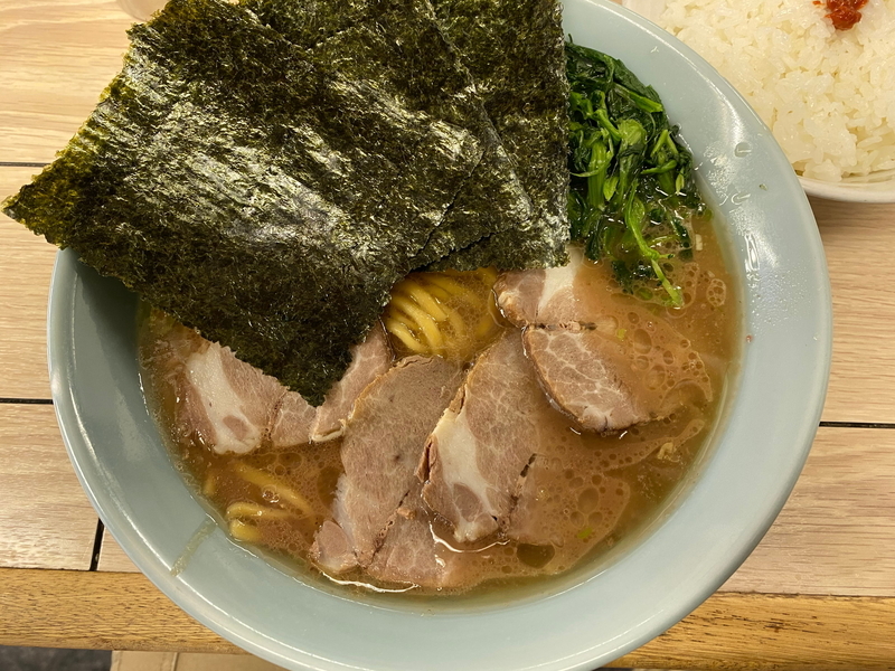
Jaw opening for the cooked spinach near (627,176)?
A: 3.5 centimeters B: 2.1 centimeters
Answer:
A
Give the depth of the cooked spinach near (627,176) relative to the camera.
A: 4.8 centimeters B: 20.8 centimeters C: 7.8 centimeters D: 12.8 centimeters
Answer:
B
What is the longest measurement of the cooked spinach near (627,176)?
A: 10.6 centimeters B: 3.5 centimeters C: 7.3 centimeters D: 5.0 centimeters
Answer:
C
